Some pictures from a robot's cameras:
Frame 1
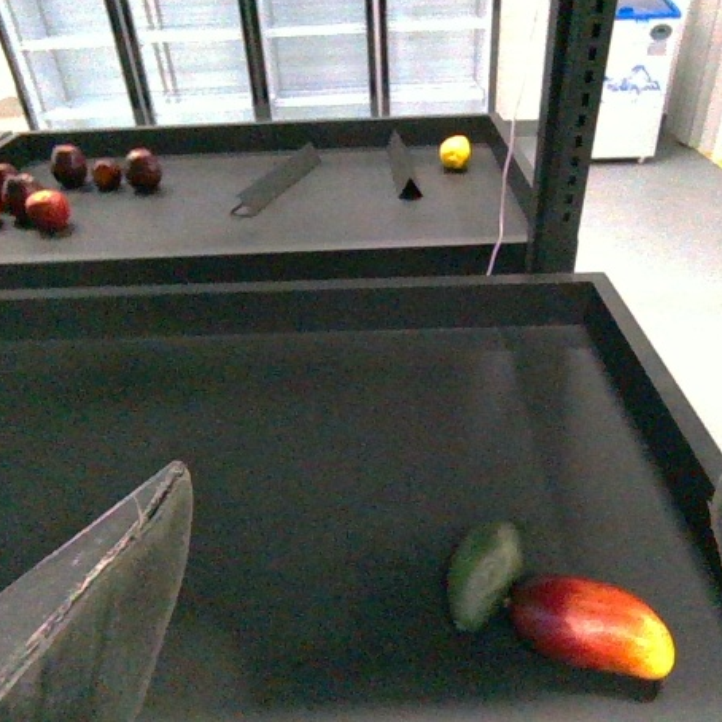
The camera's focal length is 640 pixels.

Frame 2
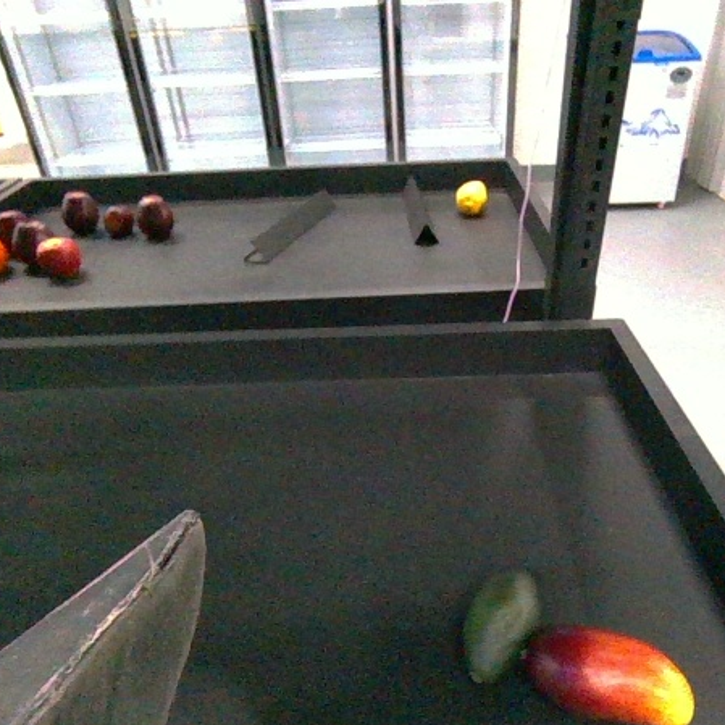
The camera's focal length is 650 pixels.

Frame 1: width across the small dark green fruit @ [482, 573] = 0.058 m
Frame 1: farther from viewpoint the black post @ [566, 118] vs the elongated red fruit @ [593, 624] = the black post
